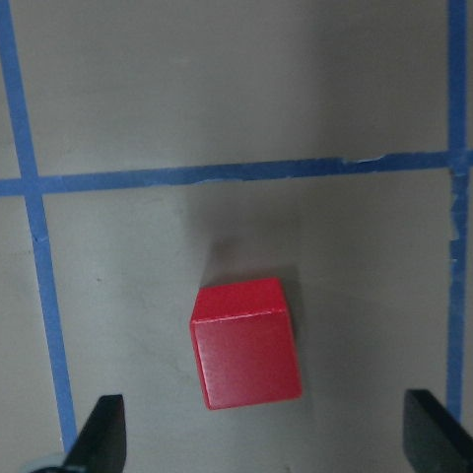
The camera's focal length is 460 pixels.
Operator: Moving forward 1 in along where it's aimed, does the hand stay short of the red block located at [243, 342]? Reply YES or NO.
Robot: YES
